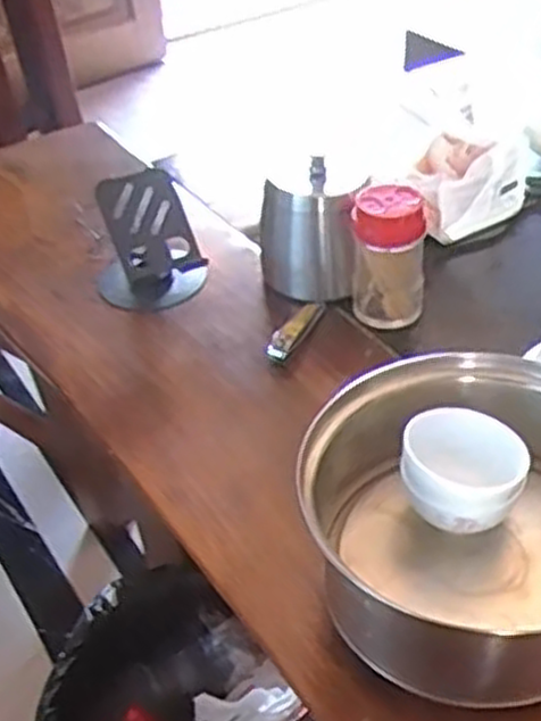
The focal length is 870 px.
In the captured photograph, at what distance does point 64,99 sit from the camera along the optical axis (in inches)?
62.71

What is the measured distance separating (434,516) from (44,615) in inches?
39.91

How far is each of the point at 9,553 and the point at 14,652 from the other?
19.4 cm

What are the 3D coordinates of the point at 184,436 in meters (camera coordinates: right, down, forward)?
(-0.055, 0.049, 0.555)

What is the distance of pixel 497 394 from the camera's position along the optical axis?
42.2cm

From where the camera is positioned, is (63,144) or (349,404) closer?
(349,404)

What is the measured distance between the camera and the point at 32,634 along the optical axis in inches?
48.54

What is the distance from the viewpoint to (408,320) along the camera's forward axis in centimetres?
62.0

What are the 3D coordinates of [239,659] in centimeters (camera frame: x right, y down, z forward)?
(-3.1, 29.7, 84.3)

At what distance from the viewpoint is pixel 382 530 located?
446mm

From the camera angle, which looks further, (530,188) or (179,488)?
(530,188)

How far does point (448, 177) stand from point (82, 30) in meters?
2.238

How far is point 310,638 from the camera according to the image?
1.407 feet

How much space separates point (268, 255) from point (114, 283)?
0.121 m

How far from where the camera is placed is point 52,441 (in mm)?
1263

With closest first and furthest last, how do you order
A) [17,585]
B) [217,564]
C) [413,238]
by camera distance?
[217,564]
[413,238]
[17,585]

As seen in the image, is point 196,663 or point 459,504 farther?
point 196,663

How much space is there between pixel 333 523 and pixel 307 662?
7.2 cm

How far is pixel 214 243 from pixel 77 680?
0.434 m

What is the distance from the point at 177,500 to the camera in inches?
19.78

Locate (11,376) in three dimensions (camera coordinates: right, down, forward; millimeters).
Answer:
(-491, 34, 1675)

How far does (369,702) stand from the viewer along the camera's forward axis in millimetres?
400

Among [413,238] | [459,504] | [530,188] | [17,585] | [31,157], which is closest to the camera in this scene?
[459,504]
